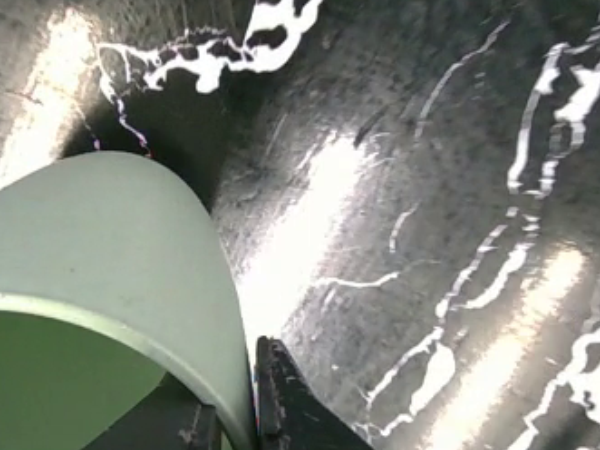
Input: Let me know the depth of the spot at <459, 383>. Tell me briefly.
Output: Approximately 24.3cm.
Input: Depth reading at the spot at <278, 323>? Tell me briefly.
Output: That's 22.9cm.
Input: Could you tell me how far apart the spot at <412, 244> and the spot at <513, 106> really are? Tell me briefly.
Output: Looks like 5.0cm.
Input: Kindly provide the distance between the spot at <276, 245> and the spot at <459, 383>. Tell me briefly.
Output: My estimate is 8.1cm.
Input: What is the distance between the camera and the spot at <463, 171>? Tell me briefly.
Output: The camera is 21.7cm from the spot at <463, 171>.
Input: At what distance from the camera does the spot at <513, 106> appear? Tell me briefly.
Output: 21.1cm from the camera.
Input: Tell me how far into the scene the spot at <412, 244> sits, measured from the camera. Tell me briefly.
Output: About 22.4cm.
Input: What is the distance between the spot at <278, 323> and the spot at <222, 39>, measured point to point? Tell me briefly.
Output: It comes to 9.1cm.
